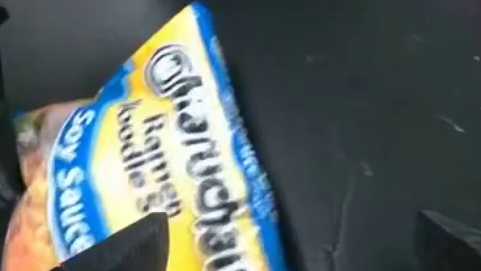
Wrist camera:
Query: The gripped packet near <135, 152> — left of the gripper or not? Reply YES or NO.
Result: YES
